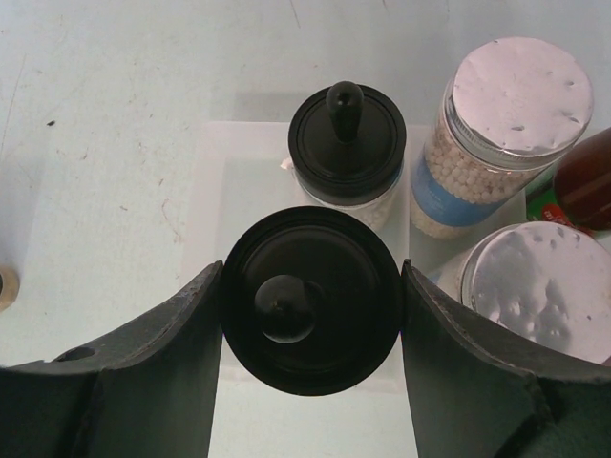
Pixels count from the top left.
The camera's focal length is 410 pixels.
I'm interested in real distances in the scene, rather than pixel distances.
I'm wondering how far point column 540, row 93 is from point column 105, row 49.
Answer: That's roughly 14.7 in.
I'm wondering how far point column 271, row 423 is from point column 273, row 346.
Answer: That's roughly 7.5 in.
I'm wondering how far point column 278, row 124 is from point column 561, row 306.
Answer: That's roughly 10.0 in.
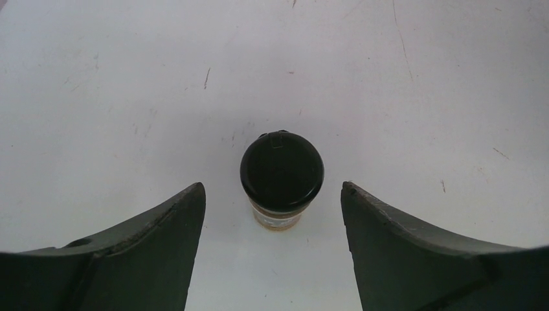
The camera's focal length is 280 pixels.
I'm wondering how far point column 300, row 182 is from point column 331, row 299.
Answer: That's roughly 4.9 in.
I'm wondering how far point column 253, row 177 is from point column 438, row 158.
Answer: That's roughly 7.7 in.
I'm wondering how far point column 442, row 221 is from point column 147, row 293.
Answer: That's roughly 9.0 in.
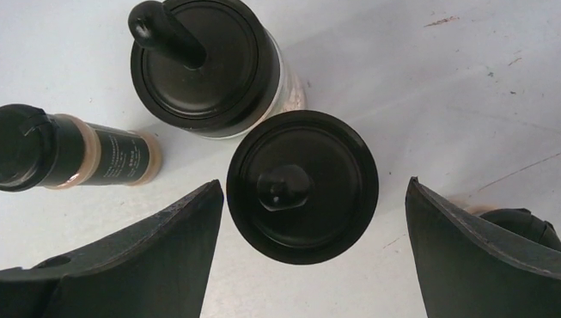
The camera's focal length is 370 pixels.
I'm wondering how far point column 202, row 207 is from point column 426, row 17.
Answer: That's roughly 8.2 in.
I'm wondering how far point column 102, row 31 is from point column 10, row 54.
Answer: That's roughly 3.1 in.
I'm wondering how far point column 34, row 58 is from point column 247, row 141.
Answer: That's roughly 9.7 in.
